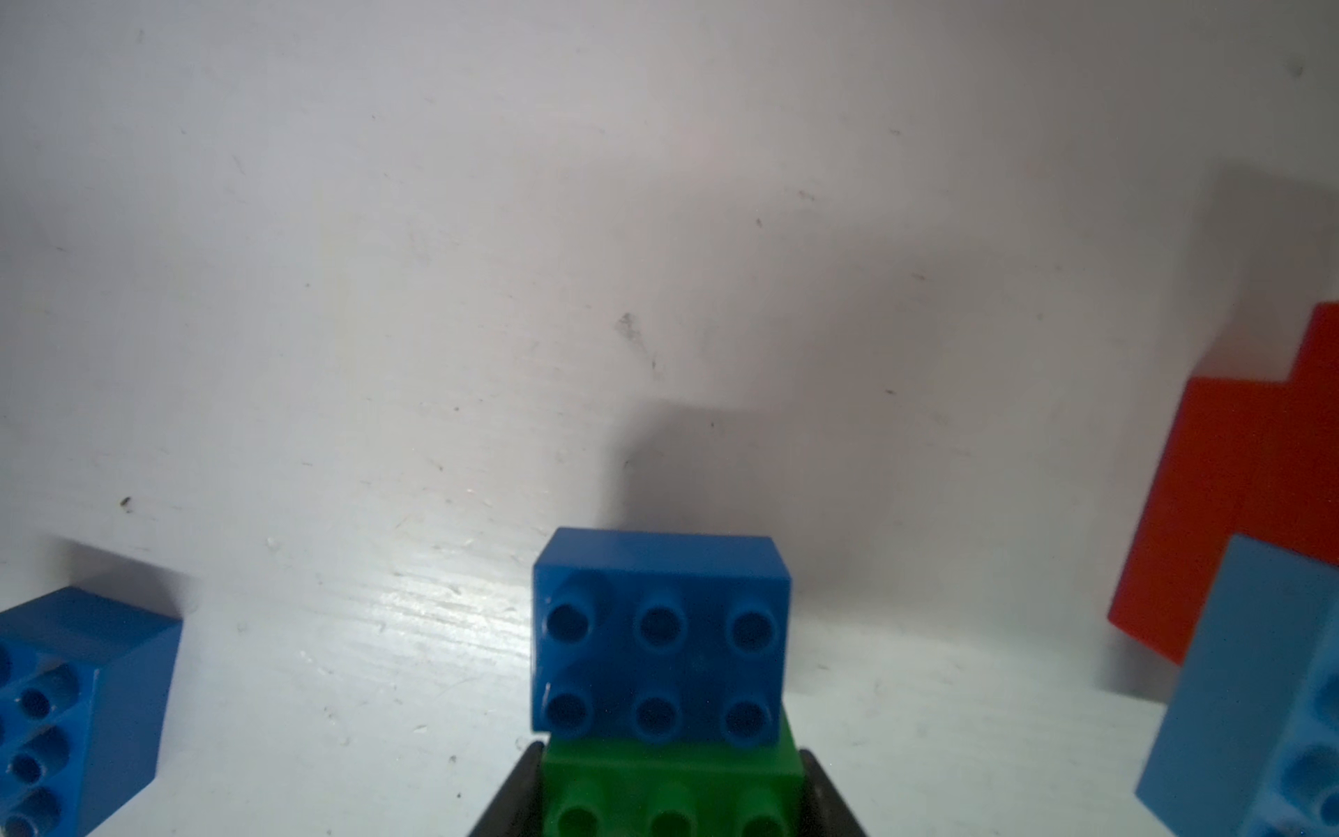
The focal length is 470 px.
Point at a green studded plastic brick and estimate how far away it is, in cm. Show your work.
Position in the image: (621, 789)
Edges: (542, 776), (803, 776)
Apparent size = 803 - 542 = 261 px
True size ≈ 4.3 cm
Depth = focal length * true size / apparent size = 470 * 4.3 / 261 = 7.7 cm
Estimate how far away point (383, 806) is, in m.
0.129
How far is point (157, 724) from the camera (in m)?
0.124
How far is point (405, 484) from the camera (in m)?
0.117
